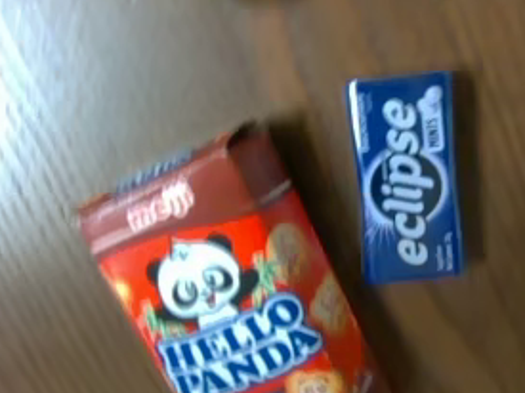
**Question:** Which would take fewer copies to span the length of a table: the blue gum pack or the red biscuit box at (245,346)?
**Answer:** the red biscuit box

**Question:** If a gripper can open just wide enough to grasp the blue gum pack, can it open wide enough to grasp the red biscuit box at (245,346)?
**Answer:** no

**Question:** Sliding the camera sideways to get the blue gum pack out of the shot quickest, which way should it move, right or left?
**Answer:** left

